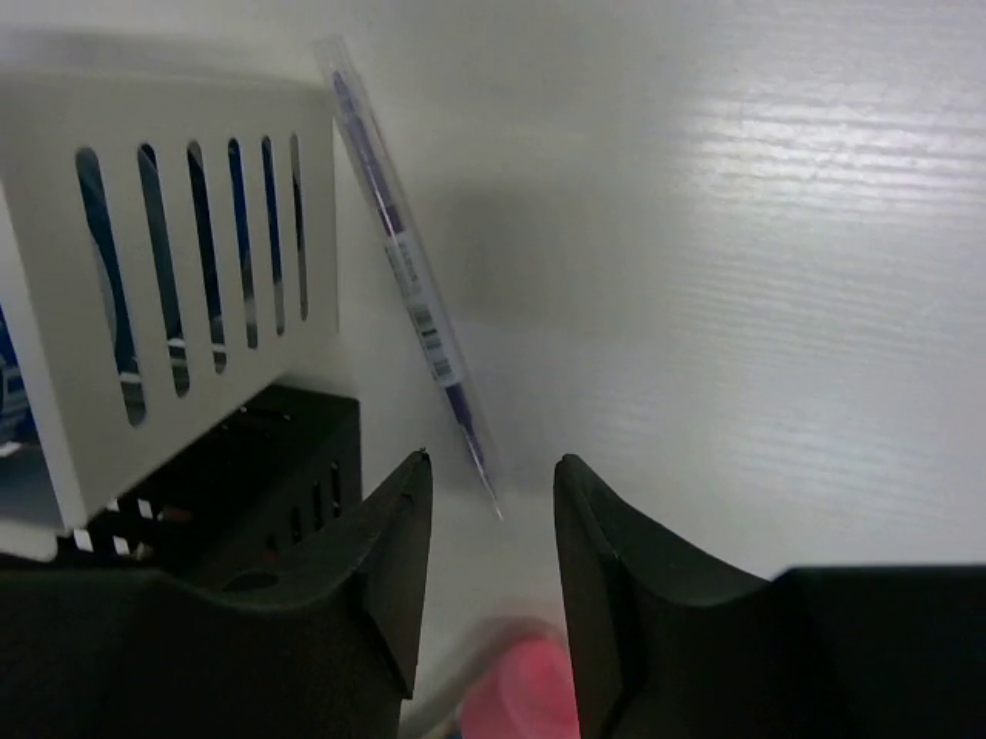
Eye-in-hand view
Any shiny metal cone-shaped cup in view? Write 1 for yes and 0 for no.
0

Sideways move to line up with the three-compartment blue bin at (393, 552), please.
I don't see any three-compartment blue bin in this image.

Any white slotted cup in view? Write 1 for yes and 0 for no.
1

how far left or right do the fingers have to go to be in line with the thin pen at (404, 271)
Left: 2.7 centimeters.

